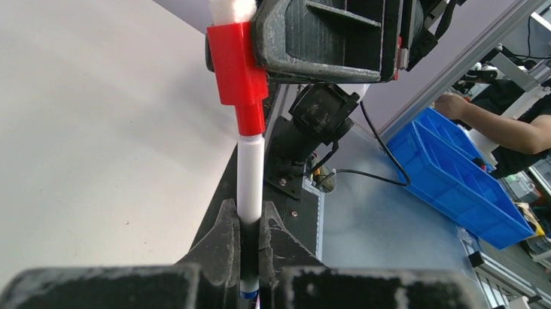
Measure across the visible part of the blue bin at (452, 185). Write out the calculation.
Real size ≈ 38.3 cm
Opposite edges: (391, 140), (532, 235)
Size in the image = √((532 - 391)² + (235 - 140)²) = 170 px
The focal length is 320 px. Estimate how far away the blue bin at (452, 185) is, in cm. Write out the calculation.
Depth = focal length · real size / size in the image = 320 · 38.3 / 170 = 72.1 cm
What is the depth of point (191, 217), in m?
0.377
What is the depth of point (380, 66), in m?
0.154
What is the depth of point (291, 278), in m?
0.034
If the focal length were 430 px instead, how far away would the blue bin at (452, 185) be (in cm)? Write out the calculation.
Depth = focal length · real size / size in the image = 430 · 38.3 / 170 = 96.9 cm
